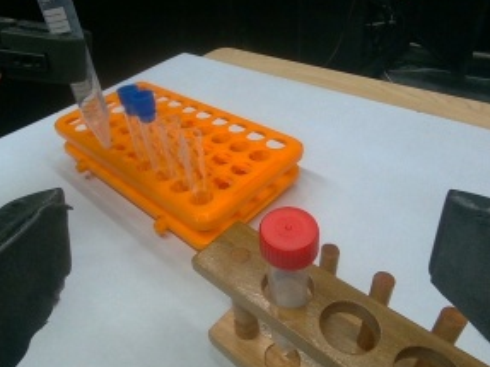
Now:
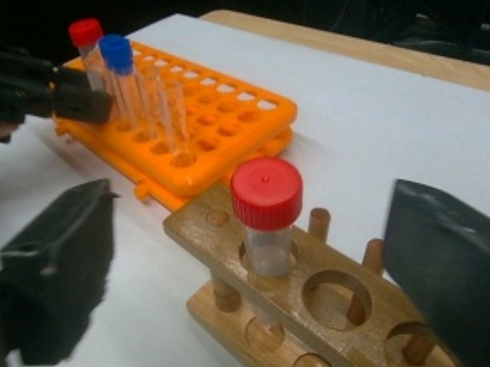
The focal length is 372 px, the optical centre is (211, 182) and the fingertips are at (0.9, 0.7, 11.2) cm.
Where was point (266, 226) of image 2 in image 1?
[290, 267]
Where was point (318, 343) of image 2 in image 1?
out of view
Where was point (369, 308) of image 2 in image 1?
[378, 334]
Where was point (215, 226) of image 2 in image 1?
[239, 262]
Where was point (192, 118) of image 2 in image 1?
[207, 157]
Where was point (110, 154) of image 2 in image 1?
[128, 190]
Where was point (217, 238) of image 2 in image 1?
[241, 273]
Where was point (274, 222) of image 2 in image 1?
[296, 263]
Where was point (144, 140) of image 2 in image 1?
[163, 179]
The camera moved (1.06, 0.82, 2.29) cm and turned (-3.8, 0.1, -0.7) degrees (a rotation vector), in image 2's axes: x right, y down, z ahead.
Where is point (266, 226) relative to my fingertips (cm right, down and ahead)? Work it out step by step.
In image 1: (290, 267)
Lens distortion: small
Corrected for the turn = (290, 267) rotated by (3.8, -0.1, 0.7) degrees = (287, 242)
Shift in x = 287 - 266 = 21 px
Pixels from centre = 287 - 211 = 76 px
Depth = (focal length * move right - pixels from centre * move ahead) / shift = (372 * 1.06 - 76 * 2.29) / 21 = (394.32 - 174.04) / 21 = 220.28 / 21 = 10.5 cm
Right of the camera = (x - centre x) * depth / focal length = (266 - 211) * 10.5 / 372 = 1.6 cm
Down from the camera = (y - centre y) * depth / focal length = (226 - 182) * 10.5 / 372 = 1.2 cm
From the fingertips = (right, down, depth) - fingertips = (1.6, 1.2, 10.5) - (0.9, 0.7, 11.2) = (0.7, 0.5, -0.7) cm
Is that point where the fingertips would close? yes
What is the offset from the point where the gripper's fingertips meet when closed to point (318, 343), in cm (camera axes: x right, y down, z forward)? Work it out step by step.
In image 1: out of view, so can't triangulate
Depth by eye ≈ 12.0 cm
Right of the camera = (x - centre x) * depth / focal length = (318 - 211) * 12.0 / 372 = 3.5 cm
Down from the camera = (y - centre y) * depth / focal length = (343 - 182) * 12.0 / 372 = 5.2 cm
From the fingertips = (right, down, depth) - fingertips = (3.5, 5.2, 12.0) - (0.9, 0.7, 11.2) = (2.6, 4.5, 0.8) cm
Is that point where the fingertips would close? no
